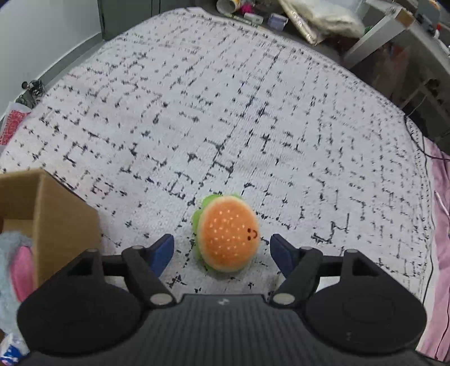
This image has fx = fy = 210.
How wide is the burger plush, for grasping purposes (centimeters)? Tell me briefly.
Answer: I'd say 4.8 centimetres.
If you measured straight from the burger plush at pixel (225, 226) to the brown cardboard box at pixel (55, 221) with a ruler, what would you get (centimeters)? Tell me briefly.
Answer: It's about 11.7 centimetres.
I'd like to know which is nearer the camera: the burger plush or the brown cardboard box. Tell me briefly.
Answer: The brown cardboard box is in front.
